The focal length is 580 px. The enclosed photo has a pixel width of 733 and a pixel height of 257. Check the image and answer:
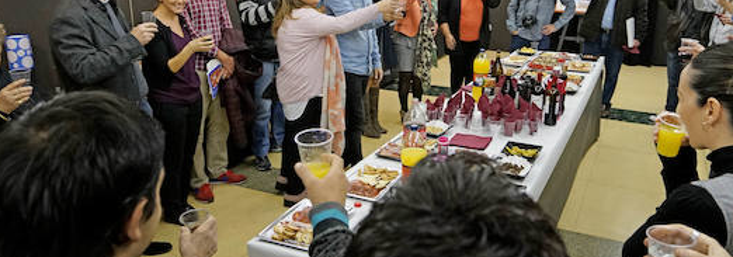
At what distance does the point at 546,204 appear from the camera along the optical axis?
10.2ft

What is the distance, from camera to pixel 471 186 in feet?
2.33

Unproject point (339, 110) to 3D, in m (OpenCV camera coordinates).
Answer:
(-0.17, -0.12, 3.82)

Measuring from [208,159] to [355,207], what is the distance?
8.02 ft

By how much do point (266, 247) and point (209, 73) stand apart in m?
2.37

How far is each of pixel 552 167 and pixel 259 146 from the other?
2596 millimetres

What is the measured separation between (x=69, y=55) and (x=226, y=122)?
65.2 inches

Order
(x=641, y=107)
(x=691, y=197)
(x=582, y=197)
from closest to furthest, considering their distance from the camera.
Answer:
(x=691, y=197), (x=582, y=197), (x=641, y=107)

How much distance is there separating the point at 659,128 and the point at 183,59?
8.76 ft

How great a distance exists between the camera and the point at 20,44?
364 centimetres

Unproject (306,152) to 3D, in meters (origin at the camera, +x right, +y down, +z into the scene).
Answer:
(-0.18, 0.07, 1.81)

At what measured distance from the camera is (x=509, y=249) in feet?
2.12

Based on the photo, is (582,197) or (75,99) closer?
(75,99)

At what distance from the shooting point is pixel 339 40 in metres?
4.18

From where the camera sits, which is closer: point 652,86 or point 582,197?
point 582,197

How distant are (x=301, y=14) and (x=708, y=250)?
108 inches

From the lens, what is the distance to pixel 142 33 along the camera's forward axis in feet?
10.5

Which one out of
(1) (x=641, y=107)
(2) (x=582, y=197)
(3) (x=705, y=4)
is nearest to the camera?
(2) (x=582, y=197)

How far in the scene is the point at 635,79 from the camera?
7.86 m

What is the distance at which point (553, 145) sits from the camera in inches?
119

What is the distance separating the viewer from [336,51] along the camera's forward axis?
373 centimetres

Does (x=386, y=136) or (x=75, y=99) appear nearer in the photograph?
(x=75, y=99)

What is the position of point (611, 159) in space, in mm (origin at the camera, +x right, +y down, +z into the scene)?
(2125, 267, 4893)
